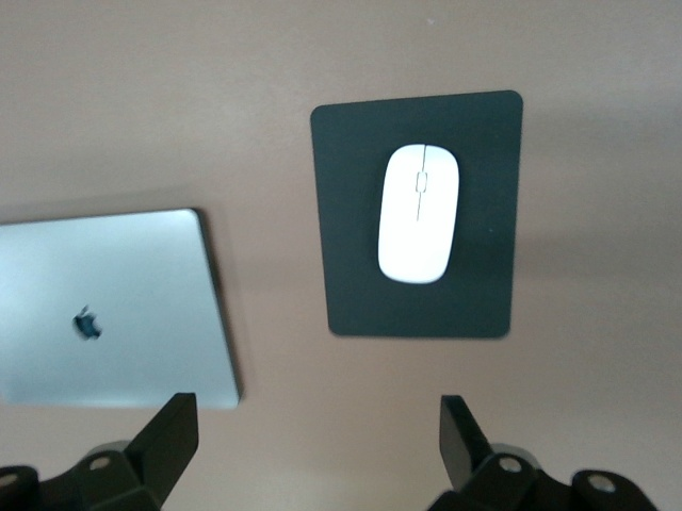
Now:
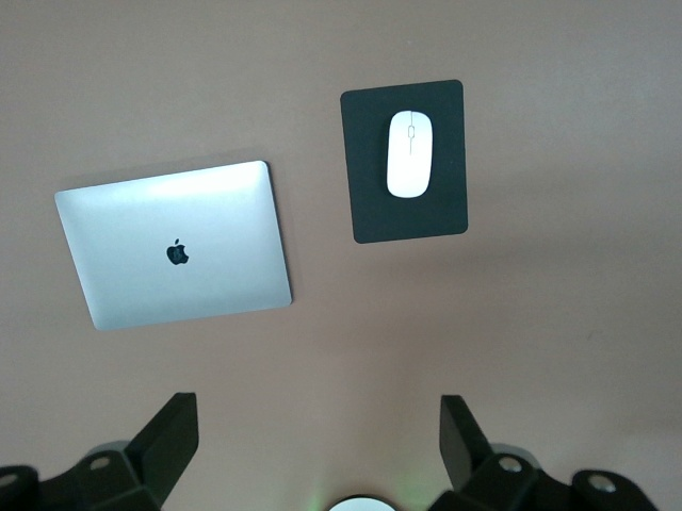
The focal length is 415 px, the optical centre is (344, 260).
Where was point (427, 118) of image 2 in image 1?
[452, 158]
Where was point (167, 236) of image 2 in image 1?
[73, 302]
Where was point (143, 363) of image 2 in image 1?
[61, 446]
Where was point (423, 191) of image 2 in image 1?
[438, 275]
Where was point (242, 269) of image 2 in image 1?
[171, 355]
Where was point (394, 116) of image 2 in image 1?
[396, 153]
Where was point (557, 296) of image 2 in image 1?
[651, 446]
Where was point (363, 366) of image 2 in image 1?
[339, 492]
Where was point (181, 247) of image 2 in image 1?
[90, 318]
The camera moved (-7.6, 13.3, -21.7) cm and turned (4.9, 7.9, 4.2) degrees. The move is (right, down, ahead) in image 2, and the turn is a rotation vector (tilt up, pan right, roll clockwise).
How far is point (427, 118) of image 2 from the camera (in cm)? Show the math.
Same point in image 1: (452, 158)
Lens distortion: small
Corrected for the turn = (452, 158) rotated by (-4.9, -7.9, -4.2) degrees = (385, 192)
Parallax in y = 192 − 118 = 74 px
Pixels from centre = 192 − 260 = -68 px
Depth = (focal length × move down − pixels from centre × move ahead) ÷ parallax = (415 × 13.3 − (-68) × (-21.7)) ÷ 74 = (5519.5 − 1475.6) ÷ 74 = 4043.9 ÷ 74 = 54.6 cm
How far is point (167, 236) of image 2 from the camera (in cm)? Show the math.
Same point in image 1: (73, 302)
Lens distortion: small
Corrected for the turn = (73, 302) rotated by (-4.9, -7.9, -4.2) degrees = (-17, 370)
Parallax in x = -17 − 167 = -184 px
Pixels from centre = -17 − 344 = -361 px
Depth = (focal length × move right − pixels from centre × move ahead) ÷ parallax = (415 × (-7.6) − (-361) × (-21.7)) ÷ (-184) = (-3154 − 7833.7) ÷ (-184) = -10987.7 ÷ (-184) = 59.7 cm
